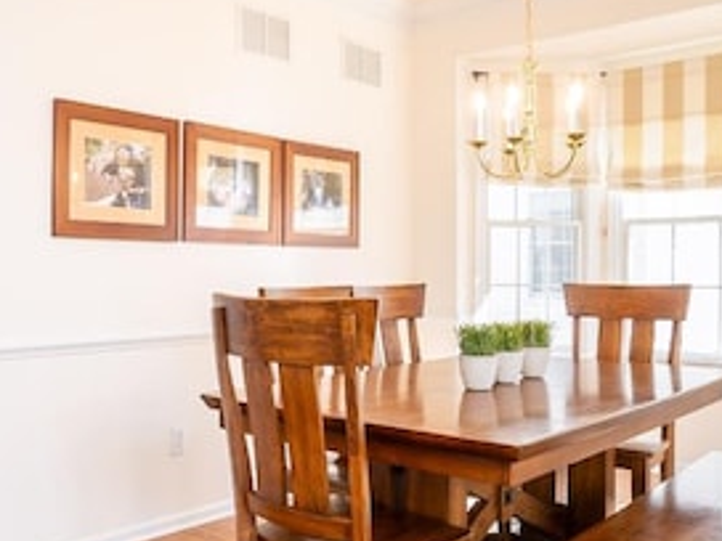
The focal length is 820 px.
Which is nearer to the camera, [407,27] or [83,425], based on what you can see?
[83,425]

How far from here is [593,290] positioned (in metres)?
3.93

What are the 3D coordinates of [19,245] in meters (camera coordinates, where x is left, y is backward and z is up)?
(1.31, -2.95, 0.10)

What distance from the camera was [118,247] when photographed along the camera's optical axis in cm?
335

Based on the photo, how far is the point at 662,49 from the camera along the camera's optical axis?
5.05 meters

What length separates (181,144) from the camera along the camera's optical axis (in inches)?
142

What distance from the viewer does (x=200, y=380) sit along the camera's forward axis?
147 inches

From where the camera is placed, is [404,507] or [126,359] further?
[126,359]

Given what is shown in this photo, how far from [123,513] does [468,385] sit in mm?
1612

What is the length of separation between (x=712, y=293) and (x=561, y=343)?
86 cm

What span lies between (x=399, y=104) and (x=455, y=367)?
87.9 inches

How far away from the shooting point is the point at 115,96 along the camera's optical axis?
131 inches

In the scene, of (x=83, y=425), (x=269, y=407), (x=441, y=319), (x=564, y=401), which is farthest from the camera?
(x=441, y=319)

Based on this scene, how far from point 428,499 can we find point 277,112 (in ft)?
7.88

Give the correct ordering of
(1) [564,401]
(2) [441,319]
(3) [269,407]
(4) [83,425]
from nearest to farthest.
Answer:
(3) [269,407], (1) [564,401], (4) [83,425], (2) [441,319]

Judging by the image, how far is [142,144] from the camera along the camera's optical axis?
135 inches

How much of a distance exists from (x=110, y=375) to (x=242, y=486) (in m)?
1.36

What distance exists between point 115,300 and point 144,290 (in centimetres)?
17

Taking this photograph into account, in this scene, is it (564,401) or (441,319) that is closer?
(564,401)

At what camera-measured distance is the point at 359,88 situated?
15.7 ft

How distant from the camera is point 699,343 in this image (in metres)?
5.14

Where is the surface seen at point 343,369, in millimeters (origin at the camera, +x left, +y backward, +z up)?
(50, -1911, -230)

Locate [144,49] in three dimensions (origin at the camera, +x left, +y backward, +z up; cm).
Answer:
(95, -345, 97)
